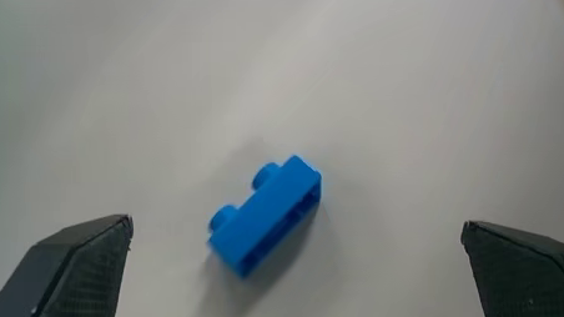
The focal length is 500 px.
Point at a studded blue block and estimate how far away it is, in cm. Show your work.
Location: (265, 215)
Edges: (219, 258), (310, 167)
Size in the image = sqrt((310 - 219)^2 + (258 - 167)^2) = 129 px
True size: about 3.4 cm
Distance from the camera = focal length * true size / size in the image = 500 * 3.4 / 129 = 13.2 cm
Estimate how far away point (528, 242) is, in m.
0.08
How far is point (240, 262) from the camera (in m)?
0.13
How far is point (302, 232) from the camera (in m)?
0.14
